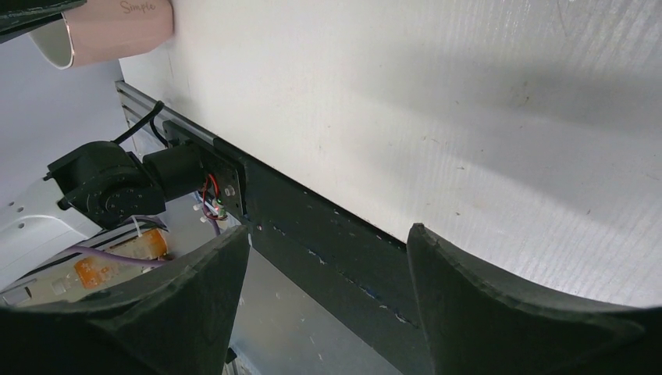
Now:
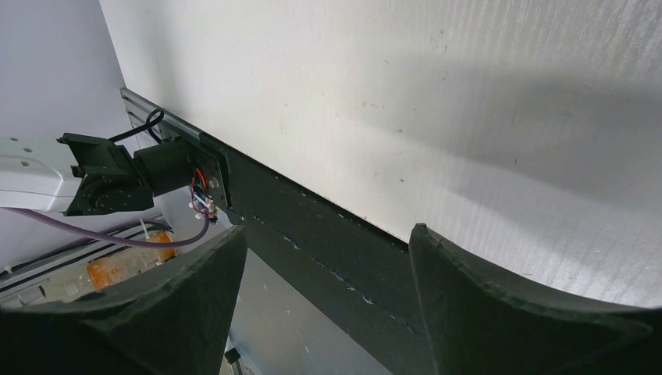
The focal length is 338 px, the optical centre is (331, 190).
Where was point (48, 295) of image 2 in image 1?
[35, 296]
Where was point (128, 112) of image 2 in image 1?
[123, 105]
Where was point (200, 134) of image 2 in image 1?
[214, 140]
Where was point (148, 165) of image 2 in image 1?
[160, 169]
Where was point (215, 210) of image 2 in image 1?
[226, 216]
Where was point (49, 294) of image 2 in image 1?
[35, 295]
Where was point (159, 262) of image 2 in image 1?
[151, 260]
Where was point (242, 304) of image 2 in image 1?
[246, 307]
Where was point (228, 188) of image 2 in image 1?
[244, 196]
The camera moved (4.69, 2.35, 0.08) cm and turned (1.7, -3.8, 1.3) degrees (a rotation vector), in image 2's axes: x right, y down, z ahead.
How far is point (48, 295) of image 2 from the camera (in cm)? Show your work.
Match in image 1: (35, 296)
Lens distortion: small
Without the rotation = (35, 296) rotated by (-1.7, 3.8, -1.3) degrees = (72, 307)
Disparity in x = 72 − 48 = 24 px
Pixels from centre = 72 − 331 = -259 px
Depth = (focal length × move right − pixels from centre × move ahead) / disparity = (338 × 4.69 − (-259) × 0.08) / 24 = (1585.22 − (-20.72)) / 24 = 1605.94 / 24 = 66.9 cm
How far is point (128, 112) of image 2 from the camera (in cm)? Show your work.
Match in image 1: (123, 105)
Lens distortion: small
Without the rotation = (123, 105) rotated by (-1.7, 3.8, -1.3) degrees = (152, 123)
Disparity in x = 152 − 128 = 24 px
Pixels from centre = 152 − 331 = -179 px
Depth = (focal length × move right − pixels from centre × move ahead) / disparity = (338 × 4.69 − (-179) × 0.08) / 24 = (1585.22 − (-14.32)) / 24 = 1599.54 / 24 = 66.6 cm
